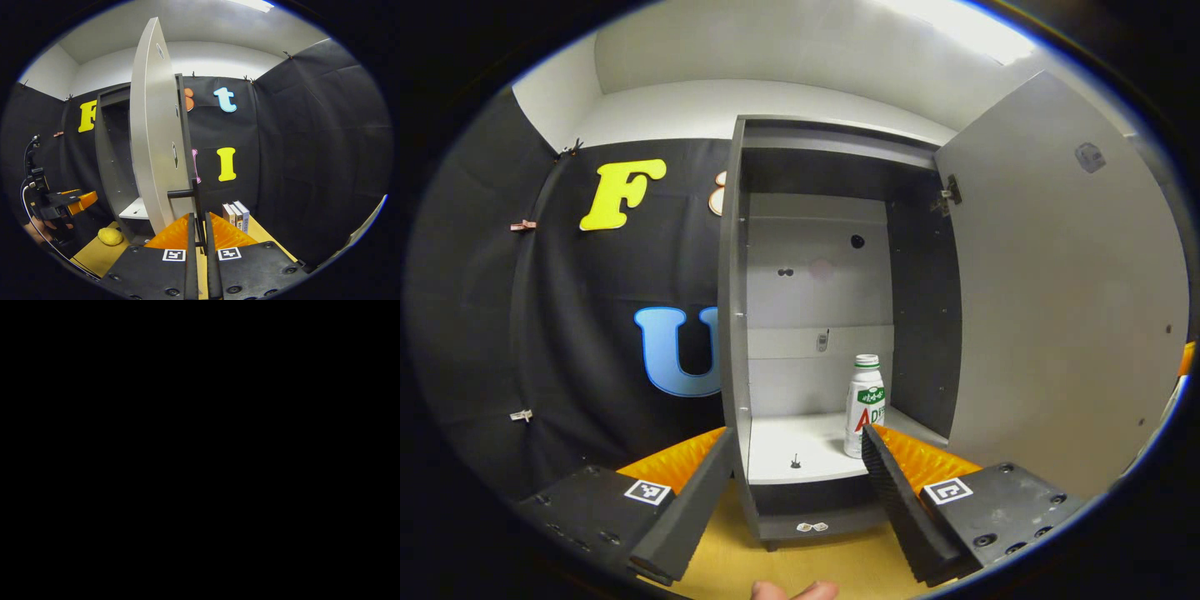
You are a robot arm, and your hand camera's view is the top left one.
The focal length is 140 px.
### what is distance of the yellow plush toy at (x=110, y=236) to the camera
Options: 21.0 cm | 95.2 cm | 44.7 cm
44.7 cm

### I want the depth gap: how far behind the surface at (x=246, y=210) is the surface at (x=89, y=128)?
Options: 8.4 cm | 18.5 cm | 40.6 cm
18.5 cm

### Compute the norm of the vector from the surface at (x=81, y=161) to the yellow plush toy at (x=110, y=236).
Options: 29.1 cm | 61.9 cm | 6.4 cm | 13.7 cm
61.9 cm

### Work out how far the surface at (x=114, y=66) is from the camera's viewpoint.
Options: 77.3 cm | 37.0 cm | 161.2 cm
77.3 cm

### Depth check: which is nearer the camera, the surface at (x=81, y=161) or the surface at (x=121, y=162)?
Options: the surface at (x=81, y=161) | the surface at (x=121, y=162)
the surface at (x=121, y=162)

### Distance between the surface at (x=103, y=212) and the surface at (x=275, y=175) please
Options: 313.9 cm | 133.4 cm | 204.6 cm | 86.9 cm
133.4 cm

